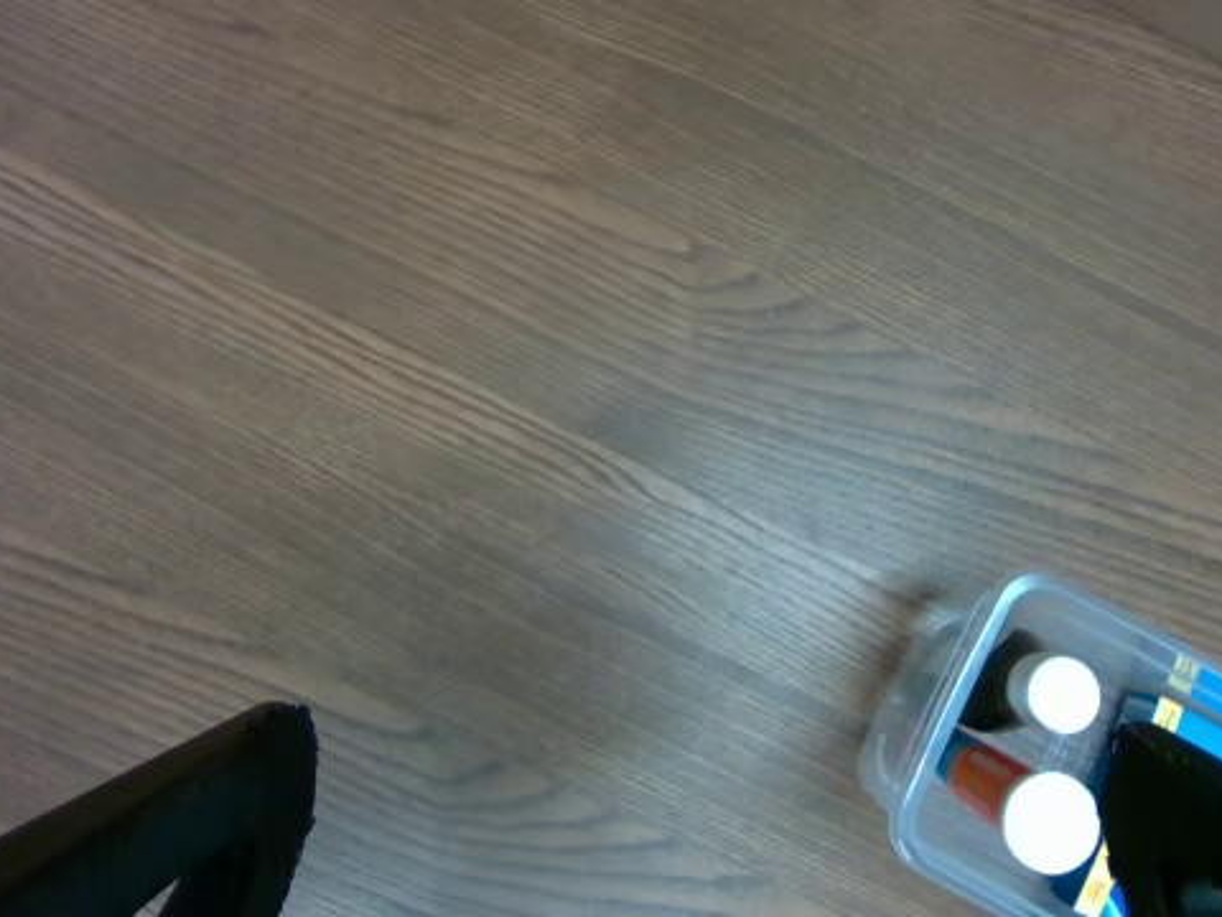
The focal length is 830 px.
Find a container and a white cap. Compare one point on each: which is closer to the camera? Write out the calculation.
Container: at (1034, 594), depth: about 34.7 cm
White cap: at (1050, 811), depth: about 29.0 cm
Compare the depths: 29.0 < 34.7
Closer to the camera: white cap
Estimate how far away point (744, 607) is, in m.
0.43
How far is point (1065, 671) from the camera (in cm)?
32.2
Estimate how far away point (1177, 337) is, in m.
0.47
